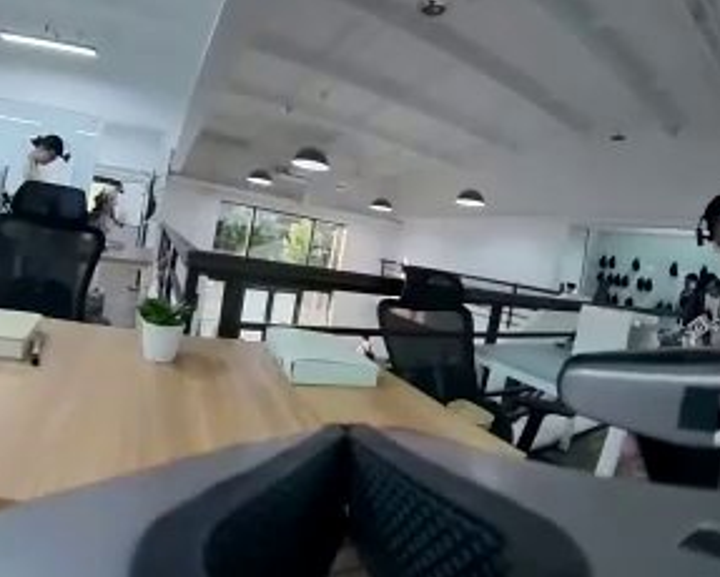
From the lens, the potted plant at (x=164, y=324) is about 84.1 centimetres away.
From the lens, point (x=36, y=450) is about 41.0 centimetres away.
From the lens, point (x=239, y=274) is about 125.8 centimetres away.
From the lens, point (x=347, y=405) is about 86.2 centimetres away.
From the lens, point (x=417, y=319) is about 148.5 centimetres away.
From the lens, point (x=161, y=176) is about 494.4 centimetres away.
